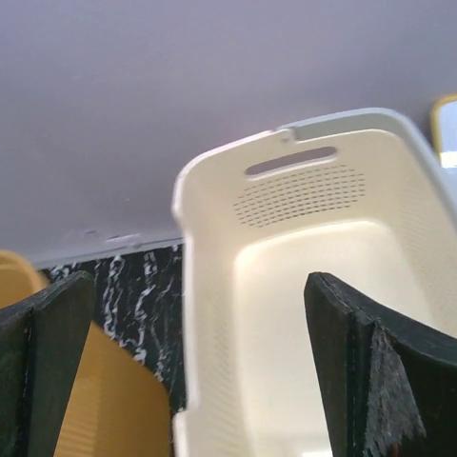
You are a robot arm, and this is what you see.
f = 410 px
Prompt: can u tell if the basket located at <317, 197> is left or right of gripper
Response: right

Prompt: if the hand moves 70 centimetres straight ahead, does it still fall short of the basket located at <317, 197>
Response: No

